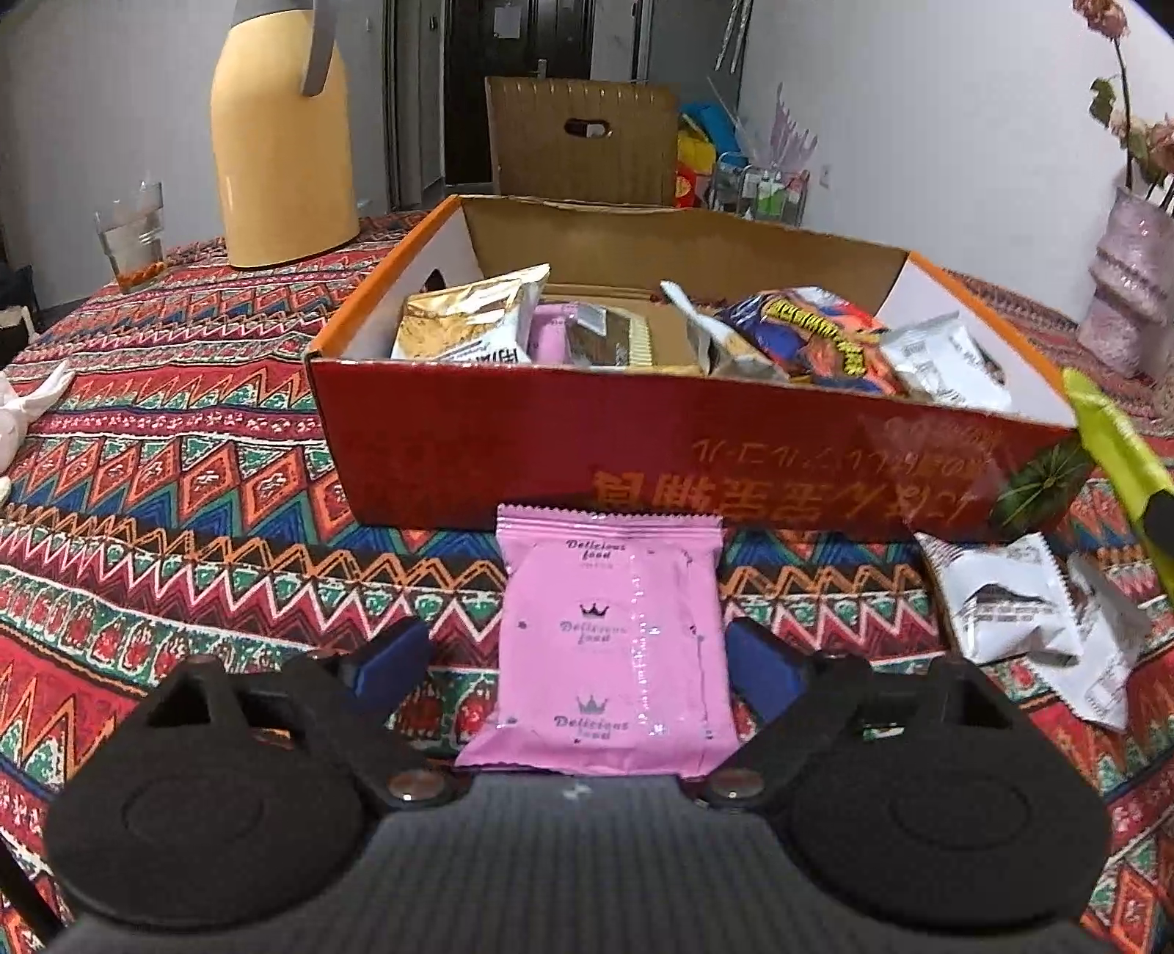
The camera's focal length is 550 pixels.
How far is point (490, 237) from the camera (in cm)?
33.1
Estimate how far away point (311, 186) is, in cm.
39.6
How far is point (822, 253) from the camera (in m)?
0.33
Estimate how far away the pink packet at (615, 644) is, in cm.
14.8
